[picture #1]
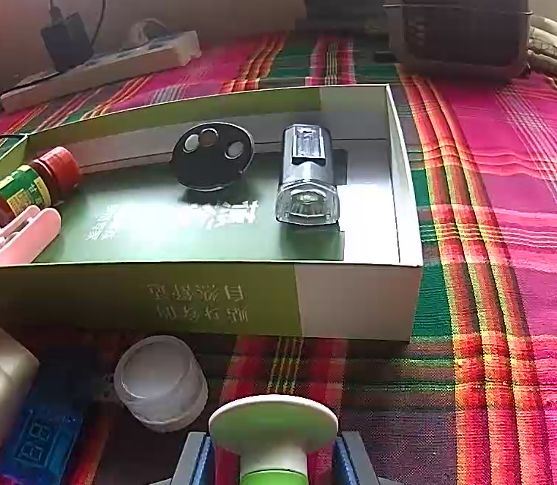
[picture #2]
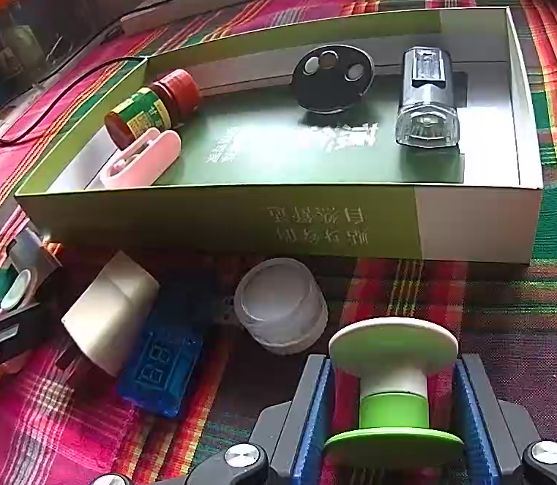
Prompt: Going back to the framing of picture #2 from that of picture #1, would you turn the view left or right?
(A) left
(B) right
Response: A

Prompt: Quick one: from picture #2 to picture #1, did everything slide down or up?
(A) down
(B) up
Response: A

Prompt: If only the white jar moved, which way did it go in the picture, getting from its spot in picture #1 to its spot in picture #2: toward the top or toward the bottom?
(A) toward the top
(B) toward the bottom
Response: A

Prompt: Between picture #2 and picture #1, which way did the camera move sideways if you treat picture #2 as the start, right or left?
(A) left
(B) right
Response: B

